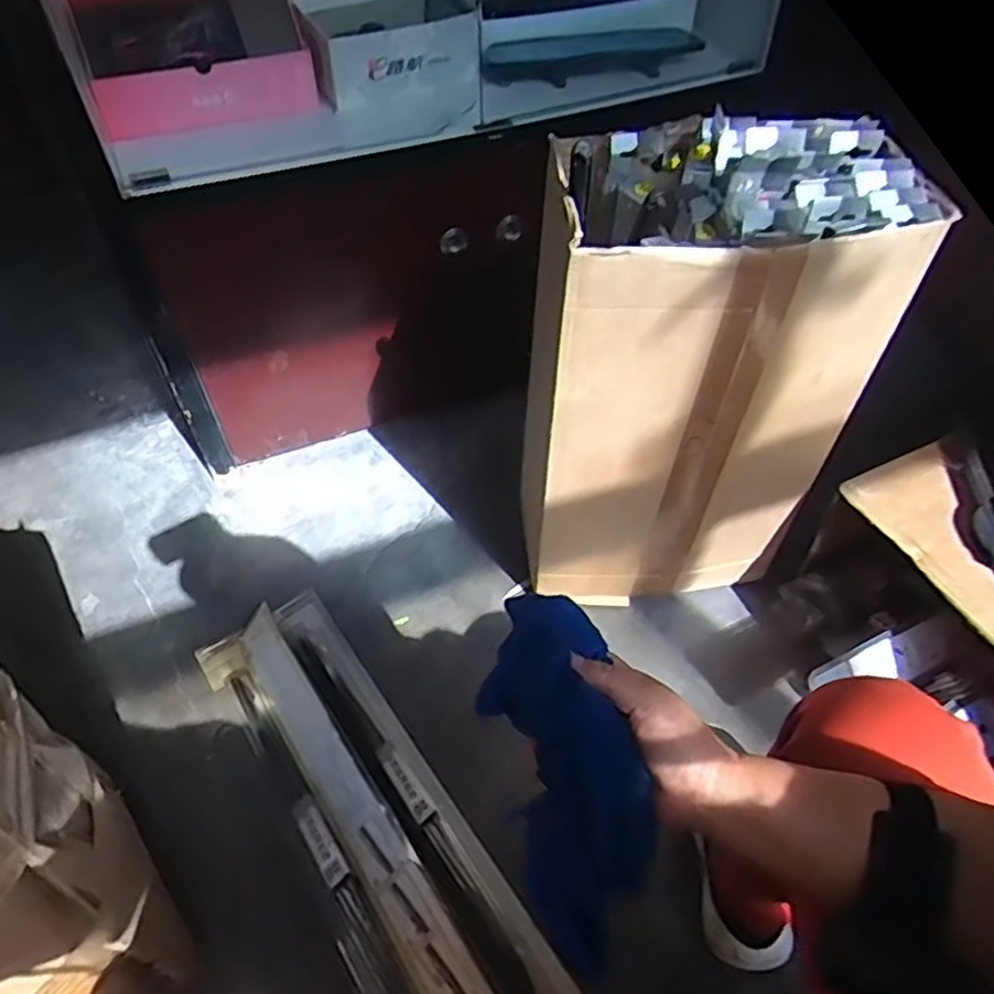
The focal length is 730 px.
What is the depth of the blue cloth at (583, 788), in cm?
43.8
